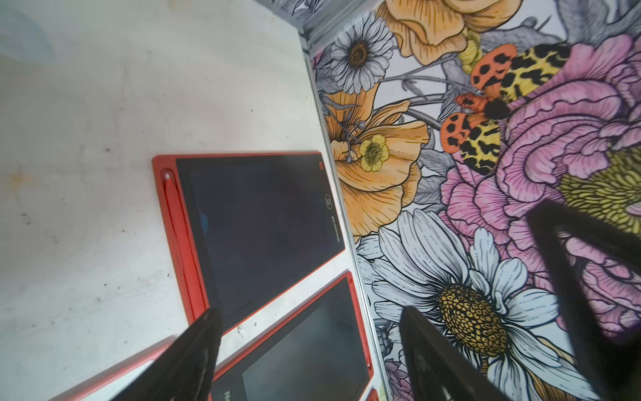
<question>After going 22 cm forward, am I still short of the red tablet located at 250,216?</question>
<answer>no</answer>
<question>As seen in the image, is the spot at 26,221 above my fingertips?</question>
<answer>yes</answer>
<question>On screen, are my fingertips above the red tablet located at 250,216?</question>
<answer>no</answer>
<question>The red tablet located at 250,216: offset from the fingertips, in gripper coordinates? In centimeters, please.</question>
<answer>left: 6.5 cm, down: 3.5 cm and forward: 13.4 cm</answer>
